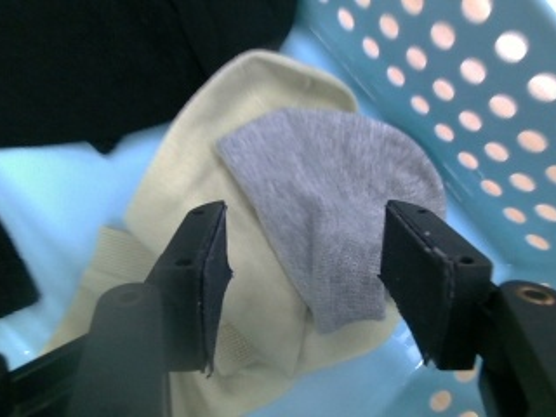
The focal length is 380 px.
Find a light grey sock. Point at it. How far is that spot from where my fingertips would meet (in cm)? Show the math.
Where the fingertips would meet: at (302, 230), depth: about 11.2 cm
Light grey sock: at (320, 162), depth: about 14.5 cm
Forward = object depth - fingertip depth = 14.5 - 11.2 = 3.3 cm
Right of the fingertips: about 1.0 cm
Down from the fingertips: about -2.4 cm
Straight-line distance = sqrt(forward^2 + right^2 + down^2) = sqrt(3.3^2 + 1.0^2 + (-2.4)^2) = 4.2 cm
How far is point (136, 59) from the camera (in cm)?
14.1
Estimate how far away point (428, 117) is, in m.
0.150
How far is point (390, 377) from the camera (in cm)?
16.3
